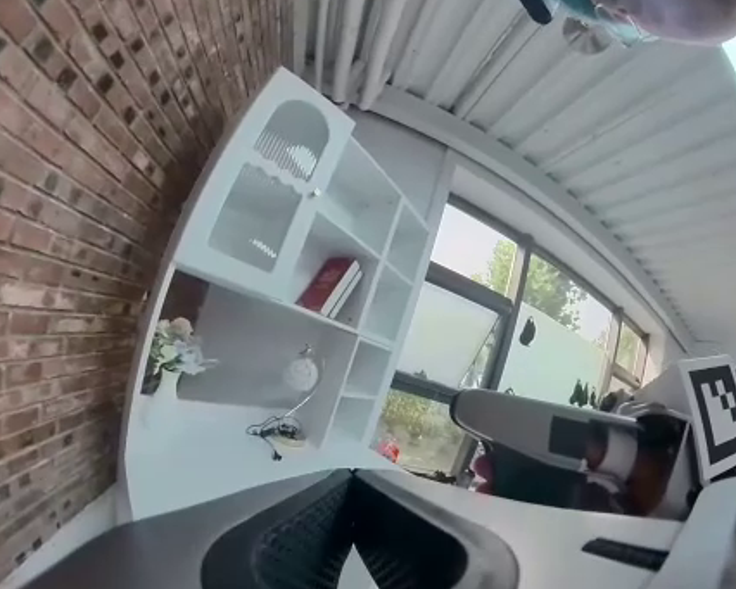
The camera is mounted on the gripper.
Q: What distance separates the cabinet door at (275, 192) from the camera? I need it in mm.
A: 705 mm.
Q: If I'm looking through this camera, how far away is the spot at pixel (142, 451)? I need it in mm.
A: Close to 483 mm.
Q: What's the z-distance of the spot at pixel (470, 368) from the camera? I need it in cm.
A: It's about 200.3 cm away.
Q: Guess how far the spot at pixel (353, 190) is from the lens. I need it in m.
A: About 1.219 m.
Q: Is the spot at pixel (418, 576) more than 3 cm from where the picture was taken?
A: yes
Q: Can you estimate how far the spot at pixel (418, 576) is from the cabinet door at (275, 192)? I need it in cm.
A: I get 80.3 cm.
